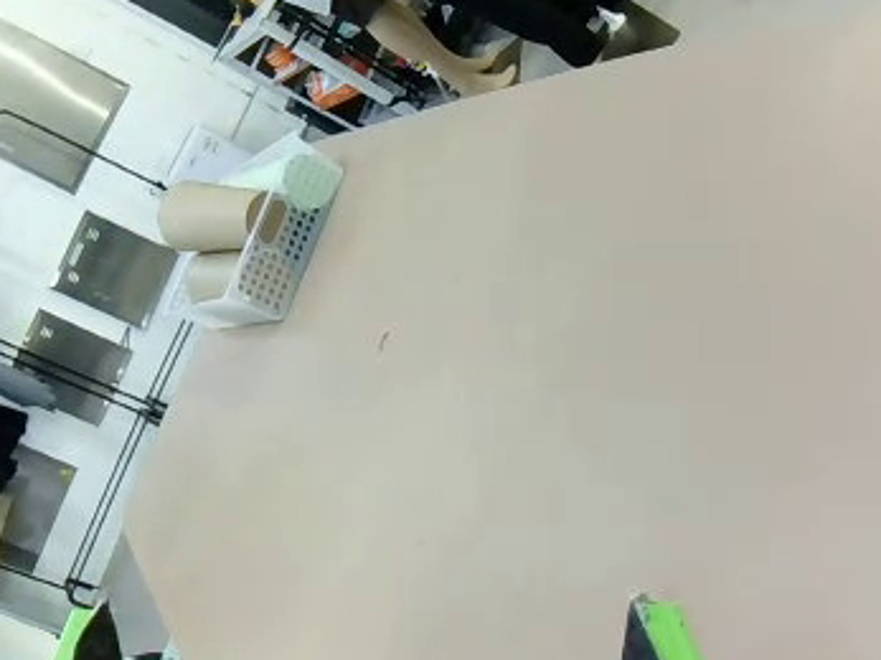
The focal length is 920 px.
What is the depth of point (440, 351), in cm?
66.7
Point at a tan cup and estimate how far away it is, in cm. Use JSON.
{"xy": [201, 214], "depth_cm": 101.1}
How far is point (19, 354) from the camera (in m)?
4.125
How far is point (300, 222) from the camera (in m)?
0.992
